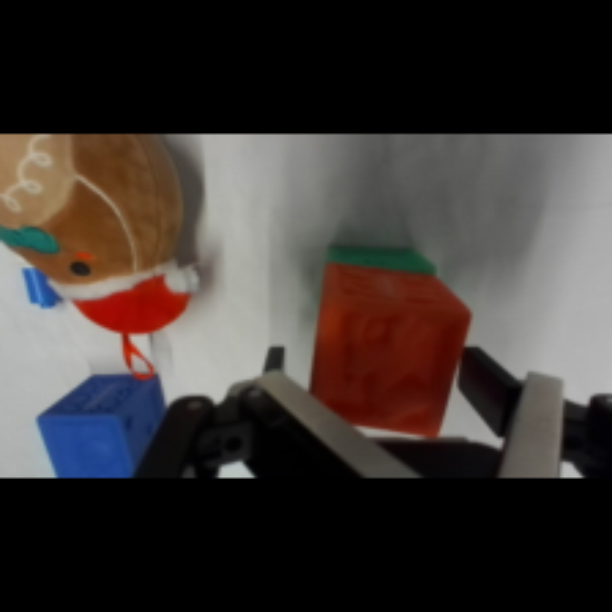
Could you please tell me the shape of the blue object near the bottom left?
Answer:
A cube
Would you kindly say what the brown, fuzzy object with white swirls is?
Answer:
It is a soft plush toy that looks like a gingerbread character.
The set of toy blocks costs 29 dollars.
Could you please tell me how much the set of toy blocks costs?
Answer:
The set of toy blocks costs 29 dollars.
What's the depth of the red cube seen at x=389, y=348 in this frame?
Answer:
That's 11.9 centimetres.
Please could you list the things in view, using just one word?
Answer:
Toys
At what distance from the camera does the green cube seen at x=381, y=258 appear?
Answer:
18.1 centimetres or so.
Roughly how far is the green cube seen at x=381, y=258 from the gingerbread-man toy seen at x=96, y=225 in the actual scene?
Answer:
Around 13.8 centimetres, point to point.
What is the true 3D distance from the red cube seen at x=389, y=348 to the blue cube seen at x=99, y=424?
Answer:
My estimate is 19.1 centimetres.
